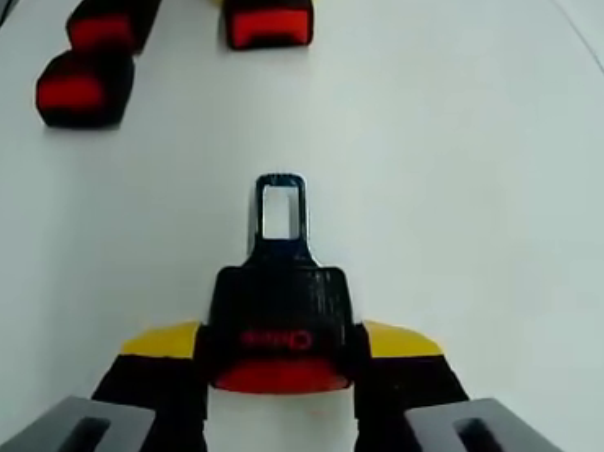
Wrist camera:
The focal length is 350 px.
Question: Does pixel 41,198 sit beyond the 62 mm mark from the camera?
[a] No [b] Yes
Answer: b

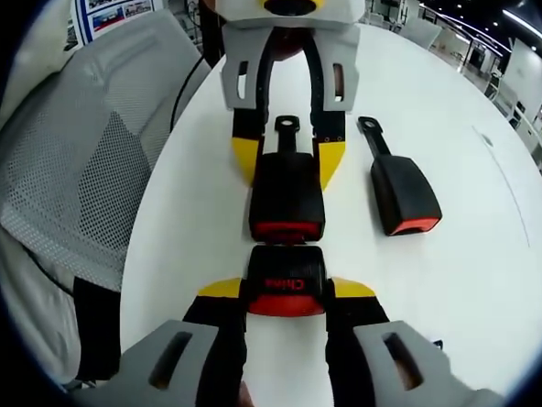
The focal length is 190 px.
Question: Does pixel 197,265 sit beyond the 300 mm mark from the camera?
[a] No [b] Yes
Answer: a

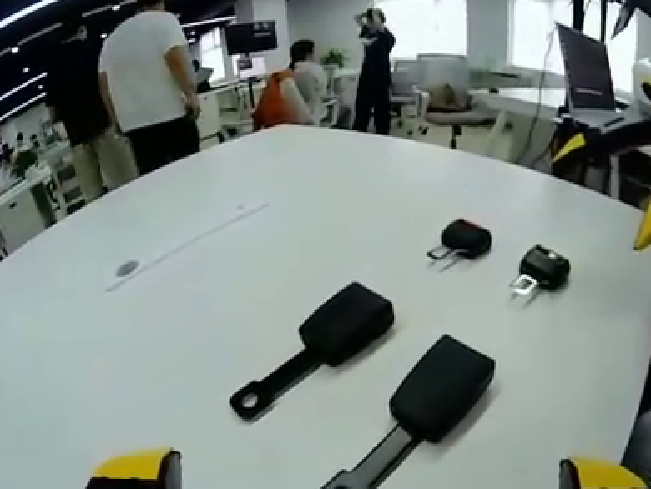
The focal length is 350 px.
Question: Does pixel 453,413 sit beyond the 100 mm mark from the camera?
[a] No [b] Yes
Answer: b

